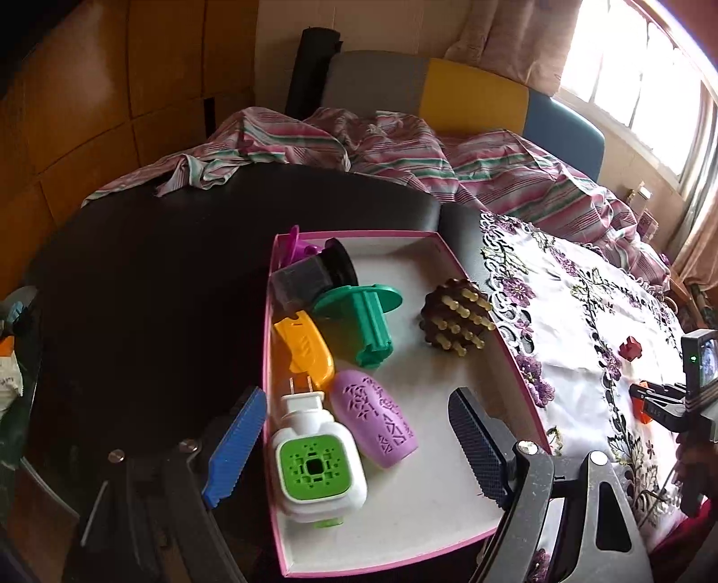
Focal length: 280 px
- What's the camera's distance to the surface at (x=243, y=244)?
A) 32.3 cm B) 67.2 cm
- A
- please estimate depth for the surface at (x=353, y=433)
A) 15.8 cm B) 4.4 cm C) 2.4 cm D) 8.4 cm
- A
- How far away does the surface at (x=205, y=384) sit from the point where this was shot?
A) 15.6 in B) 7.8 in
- B
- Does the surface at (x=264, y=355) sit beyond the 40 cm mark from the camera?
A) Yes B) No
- B
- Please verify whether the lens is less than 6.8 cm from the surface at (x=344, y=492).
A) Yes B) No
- B
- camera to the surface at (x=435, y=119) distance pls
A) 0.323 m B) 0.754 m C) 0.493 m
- B
